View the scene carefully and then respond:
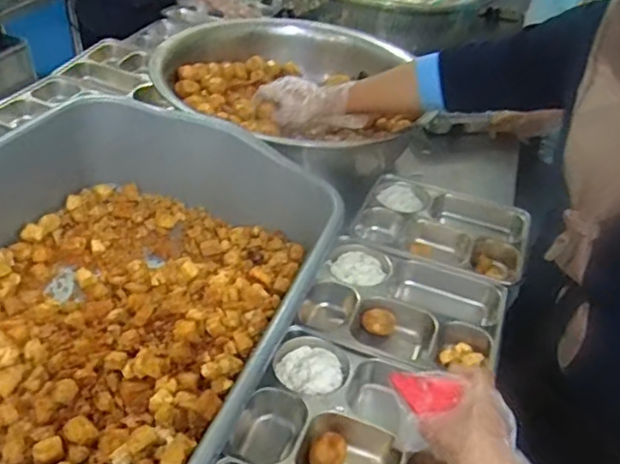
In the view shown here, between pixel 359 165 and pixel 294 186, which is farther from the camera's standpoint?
pixel 359 165

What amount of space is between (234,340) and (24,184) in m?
0.402

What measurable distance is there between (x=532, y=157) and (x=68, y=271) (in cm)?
108.5

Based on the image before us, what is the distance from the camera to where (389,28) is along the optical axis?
58.89 inches

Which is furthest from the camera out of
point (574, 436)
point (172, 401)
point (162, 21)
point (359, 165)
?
point (162, 21)

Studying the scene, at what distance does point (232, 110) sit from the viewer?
111.3cm

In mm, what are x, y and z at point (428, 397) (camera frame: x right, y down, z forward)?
(127, 178, 631)

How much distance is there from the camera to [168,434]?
0.591m

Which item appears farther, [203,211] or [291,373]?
[203,211]

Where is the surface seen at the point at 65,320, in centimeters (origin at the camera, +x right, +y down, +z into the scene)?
(-29.7, 10.7, 70.9)

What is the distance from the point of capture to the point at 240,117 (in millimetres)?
1090

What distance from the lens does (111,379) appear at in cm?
64.4

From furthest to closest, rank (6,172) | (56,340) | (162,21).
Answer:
(162,21)
(6,172)
(56,340)

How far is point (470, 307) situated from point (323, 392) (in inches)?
12.01

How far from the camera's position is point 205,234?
0.914 meters

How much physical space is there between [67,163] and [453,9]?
1.068 m

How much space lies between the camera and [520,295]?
0.930m

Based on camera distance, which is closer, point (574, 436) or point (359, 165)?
point (574, 436)

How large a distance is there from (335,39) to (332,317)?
664 millimetres

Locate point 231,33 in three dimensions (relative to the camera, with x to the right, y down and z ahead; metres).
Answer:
(-0.169, -0.427, 1.252)

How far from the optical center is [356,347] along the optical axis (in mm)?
766

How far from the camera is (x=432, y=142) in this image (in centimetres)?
132.2

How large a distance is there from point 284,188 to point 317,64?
20.28 inches
